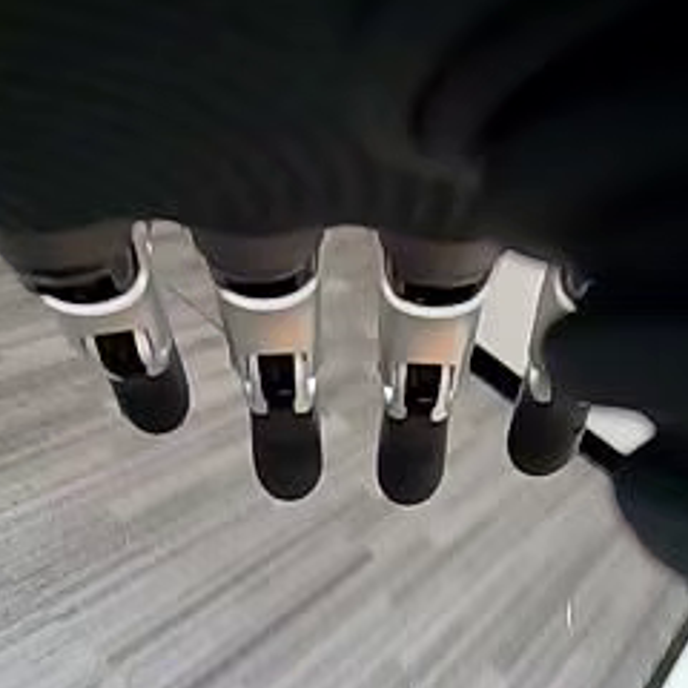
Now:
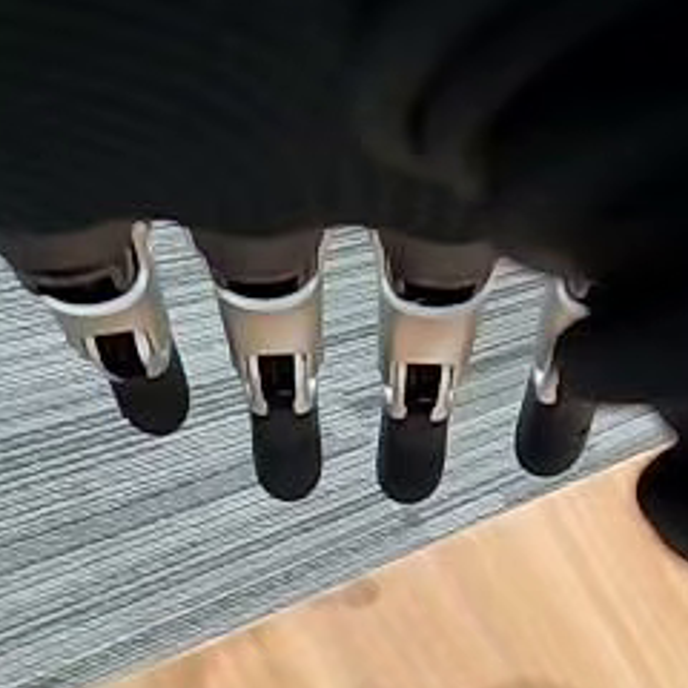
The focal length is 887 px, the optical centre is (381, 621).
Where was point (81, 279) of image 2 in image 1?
on the gripper
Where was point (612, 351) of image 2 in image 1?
on the gripper
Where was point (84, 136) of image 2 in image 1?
on the gripper
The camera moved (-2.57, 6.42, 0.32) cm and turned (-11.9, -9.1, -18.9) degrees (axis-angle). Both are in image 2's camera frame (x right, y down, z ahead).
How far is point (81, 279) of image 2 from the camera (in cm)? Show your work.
Match in image 1: it moves with the camera, so can't triangulate
Estimated depth ≈ 10.3 cm
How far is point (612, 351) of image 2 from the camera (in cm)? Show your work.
Match in image 1: it moves with the camera, so can't triangulate
Estimated depth ≈ 5.7 cm
